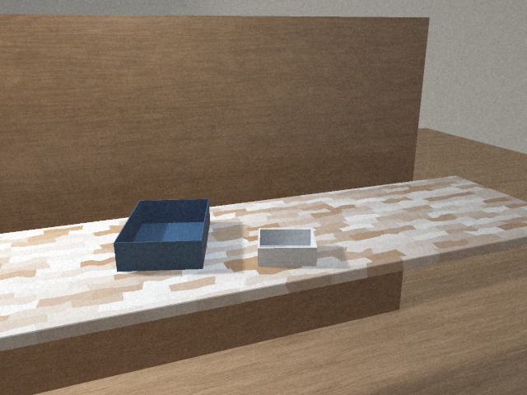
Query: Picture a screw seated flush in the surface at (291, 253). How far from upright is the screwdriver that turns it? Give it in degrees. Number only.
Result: 90
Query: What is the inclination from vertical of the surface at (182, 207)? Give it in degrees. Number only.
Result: 0
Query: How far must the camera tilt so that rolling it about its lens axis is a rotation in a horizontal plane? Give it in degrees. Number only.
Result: 71
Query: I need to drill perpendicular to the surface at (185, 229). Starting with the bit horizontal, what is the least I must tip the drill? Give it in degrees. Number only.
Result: 90
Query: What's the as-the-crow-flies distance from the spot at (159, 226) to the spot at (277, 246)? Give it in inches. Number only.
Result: 14
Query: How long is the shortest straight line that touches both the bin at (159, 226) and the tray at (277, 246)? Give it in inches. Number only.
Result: 5
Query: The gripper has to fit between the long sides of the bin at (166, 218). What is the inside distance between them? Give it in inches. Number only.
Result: 8
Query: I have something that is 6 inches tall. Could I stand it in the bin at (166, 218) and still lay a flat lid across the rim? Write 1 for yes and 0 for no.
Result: 0
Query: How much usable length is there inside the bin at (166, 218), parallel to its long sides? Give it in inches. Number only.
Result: 11
